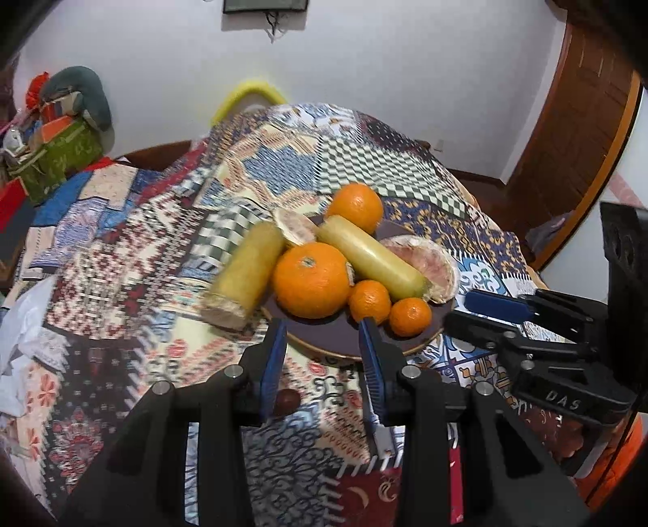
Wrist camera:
From the camera's view, does the patchwork cloth seen at column 124, row 313 sit to the right or to the left of the purple plate seen at column 331, row 335? Left
Is the patchwork cloth seen at column 124, row 313 sitting left or right of the large orange seen at column 311, row 280 in the photo? Left
Is the large orange seen at column 311, row 280 under 100 millimetres wide? True or false? True
